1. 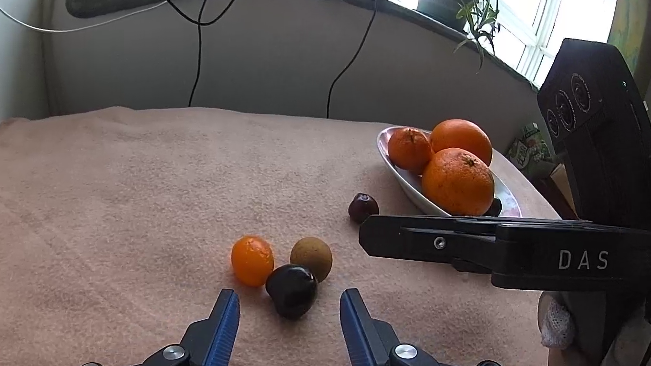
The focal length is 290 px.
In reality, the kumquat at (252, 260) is 2.6 centimetres wide.
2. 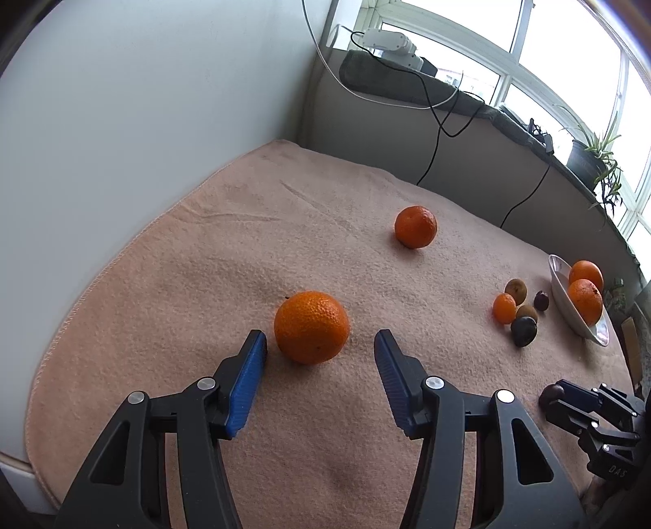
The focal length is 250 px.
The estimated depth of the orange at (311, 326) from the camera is 10.9 centimetres.
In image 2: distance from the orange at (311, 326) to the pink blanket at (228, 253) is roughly 9.0 centimetres
